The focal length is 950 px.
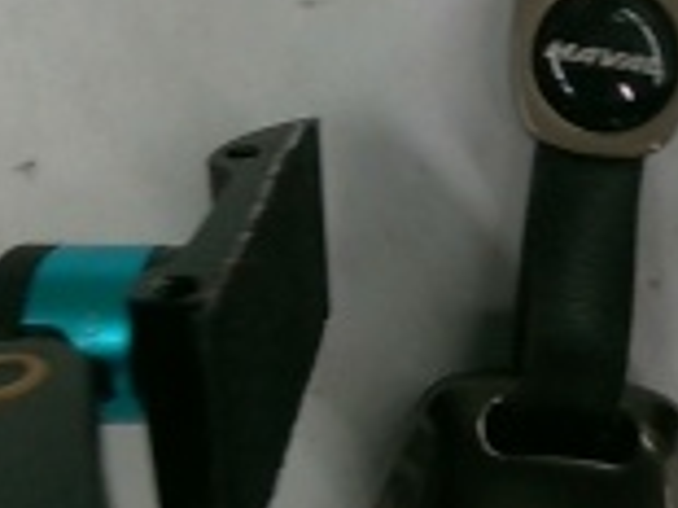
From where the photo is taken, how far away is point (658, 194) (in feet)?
0.352

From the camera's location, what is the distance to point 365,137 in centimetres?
11.1

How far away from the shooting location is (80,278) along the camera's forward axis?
0.080 metres

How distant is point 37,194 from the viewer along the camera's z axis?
0.386ft

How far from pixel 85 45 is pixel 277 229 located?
1.80 inches

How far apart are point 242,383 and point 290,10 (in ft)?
0.170

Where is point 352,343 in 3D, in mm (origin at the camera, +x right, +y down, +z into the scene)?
(2, 10, 115)

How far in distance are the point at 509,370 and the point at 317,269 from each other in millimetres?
24

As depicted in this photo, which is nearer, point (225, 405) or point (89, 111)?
point (225, 405)

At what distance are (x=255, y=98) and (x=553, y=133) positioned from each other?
0.035 metres

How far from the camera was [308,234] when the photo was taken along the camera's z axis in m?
0.092

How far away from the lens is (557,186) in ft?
0.329

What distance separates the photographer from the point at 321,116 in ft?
0.365

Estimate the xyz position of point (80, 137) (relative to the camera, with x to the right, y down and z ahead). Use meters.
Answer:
(-0.030, -0.014, 0.116)

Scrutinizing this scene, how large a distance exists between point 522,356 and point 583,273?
1.1 centimetres

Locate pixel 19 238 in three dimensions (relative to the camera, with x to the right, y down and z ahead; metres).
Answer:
(-0.037, -0.002, 0.119)

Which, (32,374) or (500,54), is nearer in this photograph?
(32,374)

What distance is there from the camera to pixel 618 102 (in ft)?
0.319

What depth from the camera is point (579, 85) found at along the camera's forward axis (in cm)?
9.7

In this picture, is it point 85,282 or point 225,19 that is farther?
point 225,19

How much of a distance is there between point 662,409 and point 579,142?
0.030 metres
